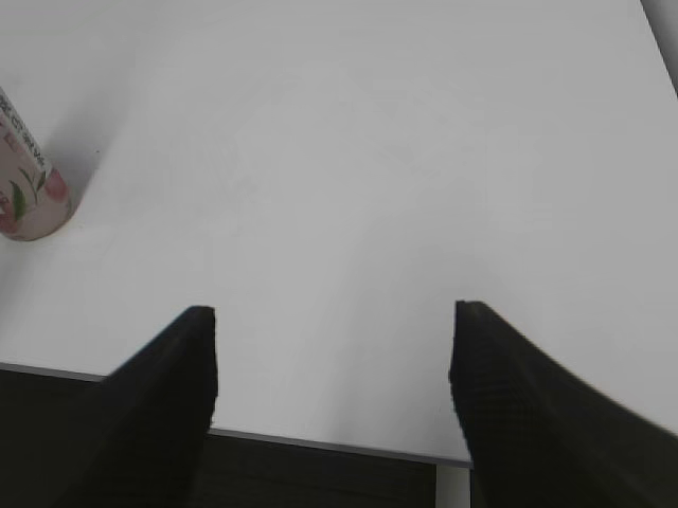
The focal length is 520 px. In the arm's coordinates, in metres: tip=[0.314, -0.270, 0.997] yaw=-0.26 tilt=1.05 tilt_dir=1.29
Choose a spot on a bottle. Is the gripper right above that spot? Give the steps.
Bottle: pixel (36, 205)
Spot straight below the gripper: (318, 505)
Error right in the image ≈ -0.217 m
Error up in the image ≈ 0.206 m
Image right, in the arm's axes = (cos(yaw), sin(yaw)) = (cos(-0.26), sin(-0.26)) = (0.966, -0.257)
Image up, in the arm's axes = (-sin(yaw), cos(yaw)) = (0.257, 0.966)
Move = error right × image right + error up × image up = -0.217 × (0.966, -0.257) + 0.206 × (0.257, 0.966) = (-0.157, 0.255) m
New position = tip + move = (0.314, -0.270) + (-0.157, 0.255) = (0.157, -0.015) m
Length of the move = √((-0.157)² + 0.255²) = 0.299 m
Lined up (within 0.02 m)? 0.299 ≥ 0.02, so no
